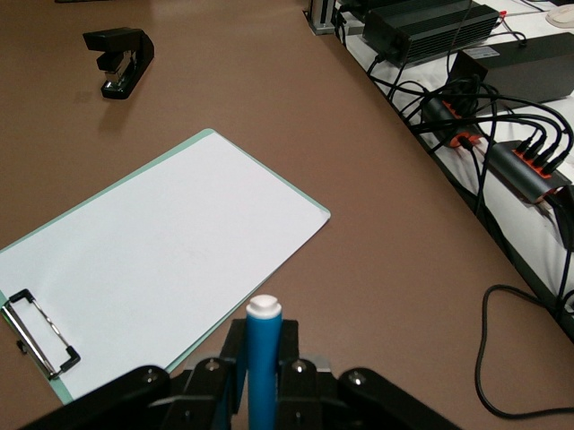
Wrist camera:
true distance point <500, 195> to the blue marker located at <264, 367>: 437 millimetres
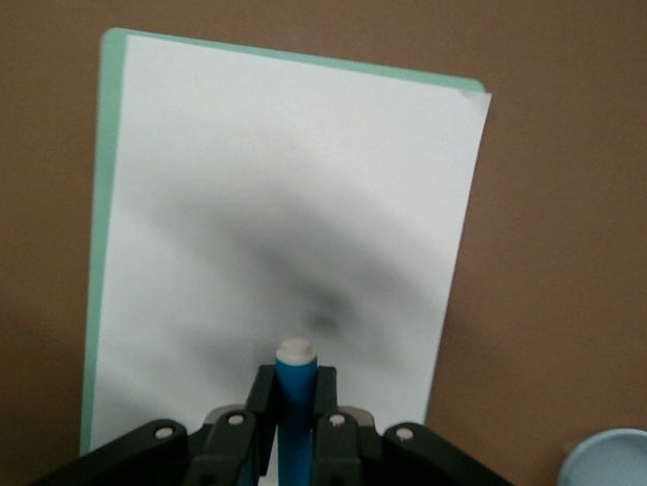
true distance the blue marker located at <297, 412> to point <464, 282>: 145 millimetres
